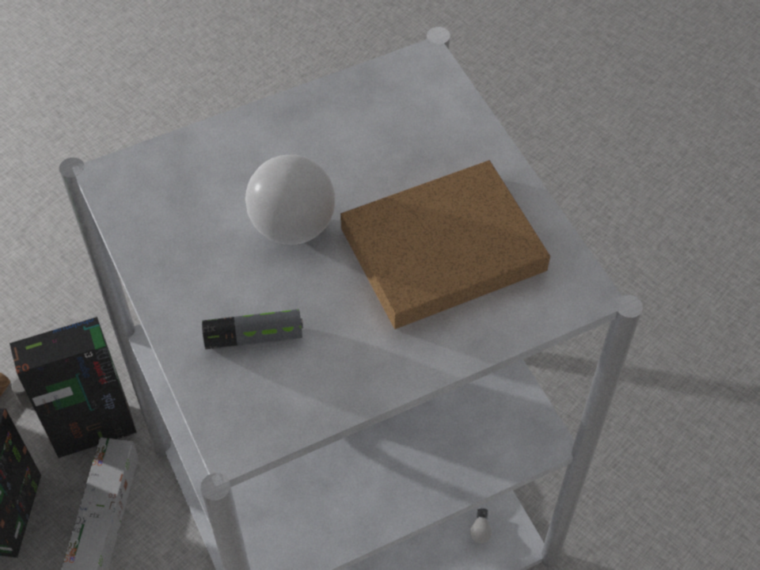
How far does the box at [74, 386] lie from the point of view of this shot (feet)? About 4.3 ft.
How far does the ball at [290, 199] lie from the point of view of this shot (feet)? About 3.0 ft.
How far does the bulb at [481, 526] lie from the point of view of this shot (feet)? About 4.4 ft.
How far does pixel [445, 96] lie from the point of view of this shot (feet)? About 3.4 ft.
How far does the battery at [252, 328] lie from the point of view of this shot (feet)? About 2.9 ft.
